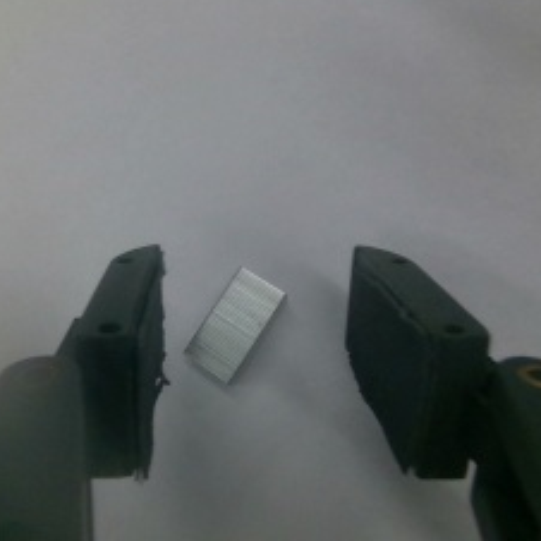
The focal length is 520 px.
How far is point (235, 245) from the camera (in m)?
0.131
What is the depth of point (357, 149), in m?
0.132
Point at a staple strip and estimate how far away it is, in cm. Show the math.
Location: (238, 324)
Endpoints: (204, 373), (263, 279)
Apparent span = sqrt((263 - 204)^2 + (373 - 279)^2) = 111 px
Physical span ≈ 2.6 cm
Distance from the camera = focal length * physical span / apparent span = 520 * 2.6 / 111 = 12.2 cm
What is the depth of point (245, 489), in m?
0.116
